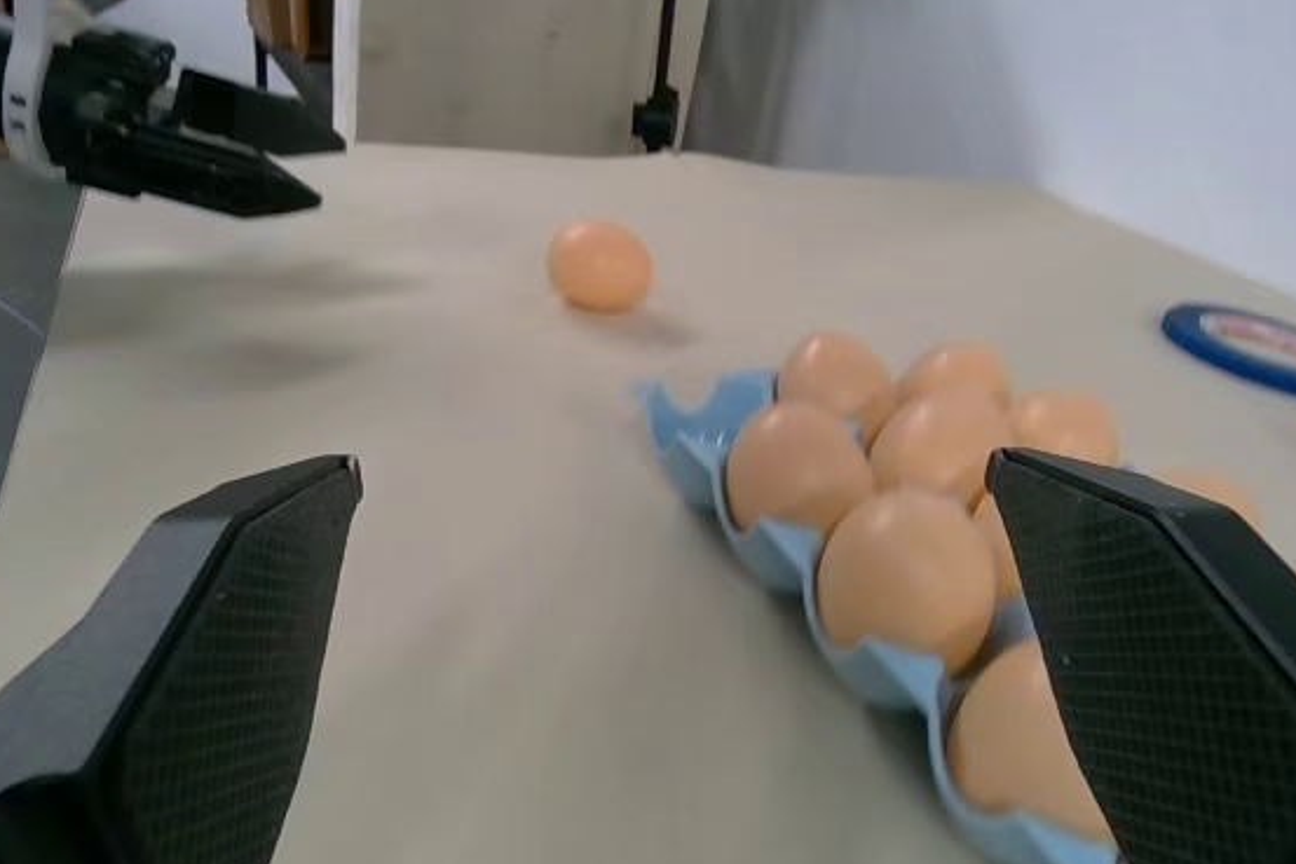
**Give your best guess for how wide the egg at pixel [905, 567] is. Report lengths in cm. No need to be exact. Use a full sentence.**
The estimated width of the egg at pixel [905, 567] is 4 cm.

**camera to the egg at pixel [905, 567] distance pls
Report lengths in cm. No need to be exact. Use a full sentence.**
The estimated depth of the egg at pixel [905, 567] from the camera is 22 cm.

